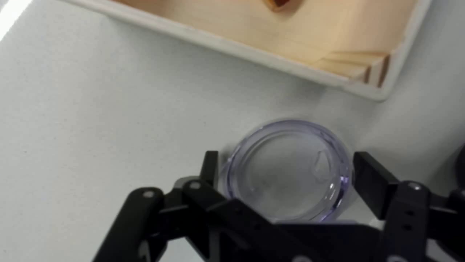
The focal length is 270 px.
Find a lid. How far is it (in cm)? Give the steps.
Location: (286, 173)
Endpoints: (240, 142), (342, 198)
Size in the image = sqrt((342 - 240)**2 + (198 - 142)**2) = 116 px
Actual size ~ 7.7 cm
Depth = focal length * actual size / size in the image = 270 * 7.7 / 116 = 17.9 cm
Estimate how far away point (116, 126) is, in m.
0.162
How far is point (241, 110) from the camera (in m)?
0.161
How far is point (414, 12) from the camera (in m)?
0.092
